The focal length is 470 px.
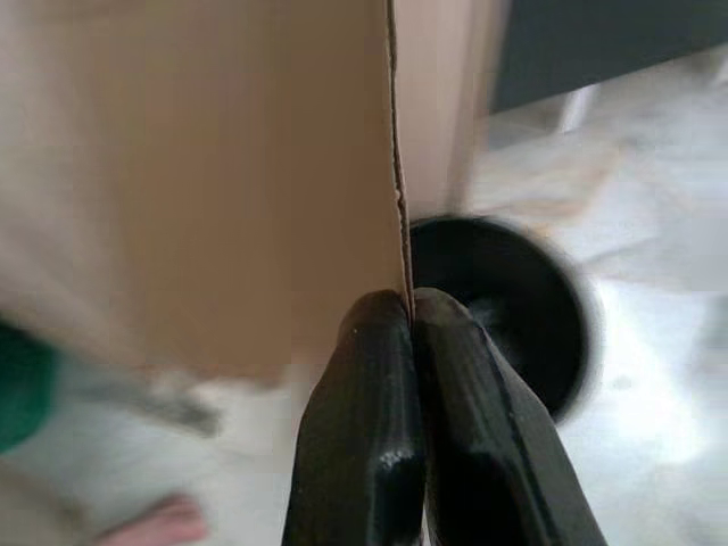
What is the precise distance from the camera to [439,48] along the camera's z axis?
406 mm

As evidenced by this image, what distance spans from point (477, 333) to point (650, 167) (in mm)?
1050

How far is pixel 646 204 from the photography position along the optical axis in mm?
896

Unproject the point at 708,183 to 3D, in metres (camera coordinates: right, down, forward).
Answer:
(0.674, -0.173, 0.907)

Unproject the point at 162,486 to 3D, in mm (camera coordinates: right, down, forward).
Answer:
(-355, 372, 793)

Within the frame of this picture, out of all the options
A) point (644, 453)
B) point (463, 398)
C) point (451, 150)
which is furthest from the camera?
point (644, 453)

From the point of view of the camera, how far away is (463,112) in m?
0.482

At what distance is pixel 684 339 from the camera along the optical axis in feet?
2.593

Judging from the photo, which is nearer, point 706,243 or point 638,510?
point 638,510

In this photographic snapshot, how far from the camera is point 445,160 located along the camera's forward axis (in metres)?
0.533

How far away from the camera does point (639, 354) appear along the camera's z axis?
0.781 metres

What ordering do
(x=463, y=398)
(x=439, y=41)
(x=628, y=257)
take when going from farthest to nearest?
(x=628, y=257) > (x=439, y=41) > (x=463, y=398)

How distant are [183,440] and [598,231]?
853 mm

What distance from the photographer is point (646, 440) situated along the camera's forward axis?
2.297 feet

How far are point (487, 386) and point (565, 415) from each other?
0.483 meters

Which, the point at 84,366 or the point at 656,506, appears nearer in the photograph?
the point at 656,506

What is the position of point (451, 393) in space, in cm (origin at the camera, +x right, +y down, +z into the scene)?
(1.1, 1.7, 6.3)

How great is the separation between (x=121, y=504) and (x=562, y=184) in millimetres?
1011

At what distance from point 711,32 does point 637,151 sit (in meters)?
0.233

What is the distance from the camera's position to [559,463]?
0.060 m

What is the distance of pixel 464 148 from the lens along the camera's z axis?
20.79 inches

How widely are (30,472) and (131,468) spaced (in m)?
0.188

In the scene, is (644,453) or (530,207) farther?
(530,207)
